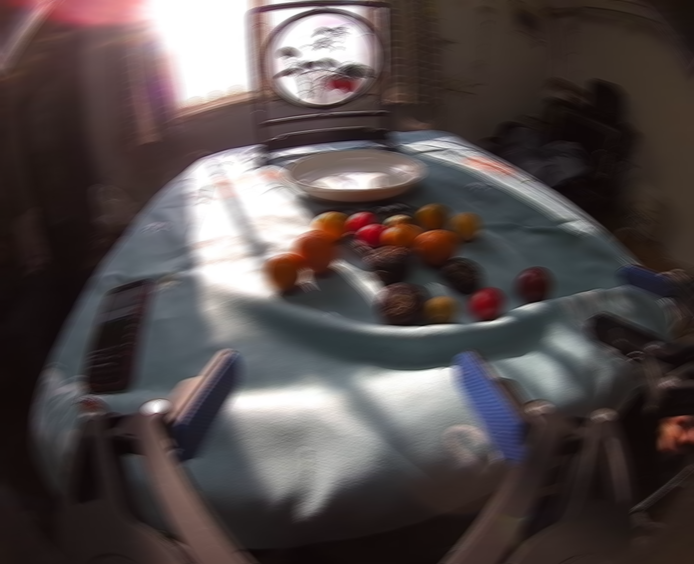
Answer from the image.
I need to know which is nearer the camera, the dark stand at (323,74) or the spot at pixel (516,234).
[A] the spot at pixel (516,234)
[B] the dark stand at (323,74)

A

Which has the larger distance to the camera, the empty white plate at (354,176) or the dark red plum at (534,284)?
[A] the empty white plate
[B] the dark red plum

A

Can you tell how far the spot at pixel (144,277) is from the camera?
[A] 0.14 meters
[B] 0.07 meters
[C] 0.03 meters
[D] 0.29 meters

D

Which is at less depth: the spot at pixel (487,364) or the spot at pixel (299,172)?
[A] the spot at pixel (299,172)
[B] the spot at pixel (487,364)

B

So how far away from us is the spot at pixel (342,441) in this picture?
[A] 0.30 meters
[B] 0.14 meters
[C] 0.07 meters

B

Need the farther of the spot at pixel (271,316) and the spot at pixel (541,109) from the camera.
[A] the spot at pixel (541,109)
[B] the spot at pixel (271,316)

A

